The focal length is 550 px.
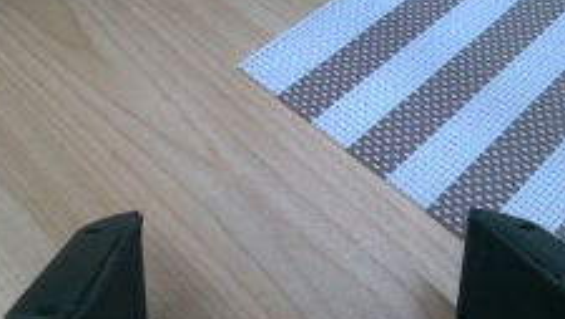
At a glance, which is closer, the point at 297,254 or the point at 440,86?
the point at 297,254

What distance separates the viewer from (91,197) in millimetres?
121

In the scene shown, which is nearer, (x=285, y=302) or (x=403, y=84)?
(x=285, y=302)

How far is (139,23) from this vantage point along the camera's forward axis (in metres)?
0.154

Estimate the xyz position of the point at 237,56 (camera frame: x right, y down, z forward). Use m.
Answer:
(-0.012, -0.027, 0.148)

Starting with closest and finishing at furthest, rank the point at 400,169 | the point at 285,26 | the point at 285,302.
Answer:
the point at 285,302 → the point at 400,169 → the point at 285,26

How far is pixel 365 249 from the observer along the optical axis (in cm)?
11.7

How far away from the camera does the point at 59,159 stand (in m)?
0.127

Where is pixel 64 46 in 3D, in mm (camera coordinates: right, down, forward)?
(-59, -31, 149)

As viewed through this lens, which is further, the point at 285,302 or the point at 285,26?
the point at 285,26

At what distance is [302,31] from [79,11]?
0.209 ft

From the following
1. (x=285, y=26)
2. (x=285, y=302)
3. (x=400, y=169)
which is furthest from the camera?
(x=285, y=26)

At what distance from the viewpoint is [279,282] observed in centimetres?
11.1

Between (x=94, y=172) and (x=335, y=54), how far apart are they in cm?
6.9

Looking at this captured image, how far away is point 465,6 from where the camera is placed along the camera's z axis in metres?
0.161

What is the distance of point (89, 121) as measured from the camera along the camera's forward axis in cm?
13.4

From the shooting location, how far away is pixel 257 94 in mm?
141

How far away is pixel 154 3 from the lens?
15.9 cm

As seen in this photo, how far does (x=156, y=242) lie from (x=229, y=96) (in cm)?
4.4

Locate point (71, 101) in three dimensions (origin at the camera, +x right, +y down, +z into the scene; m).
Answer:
(-0.054, -0.014, 0.138)

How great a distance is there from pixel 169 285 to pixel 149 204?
0.80 inches

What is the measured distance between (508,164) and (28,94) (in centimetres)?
12.0
